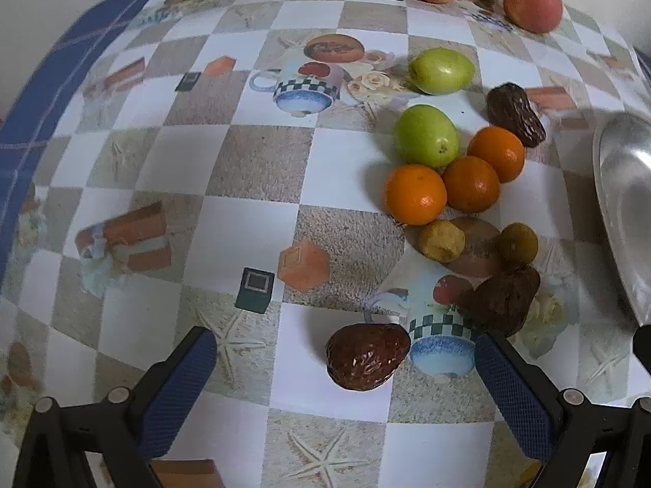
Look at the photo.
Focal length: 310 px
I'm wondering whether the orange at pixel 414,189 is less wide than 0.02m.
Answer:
nope
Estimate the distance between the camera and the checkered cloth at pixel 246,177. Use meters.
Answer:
0.197m
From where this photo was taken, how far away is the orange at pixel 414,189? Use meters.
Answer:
0.162m
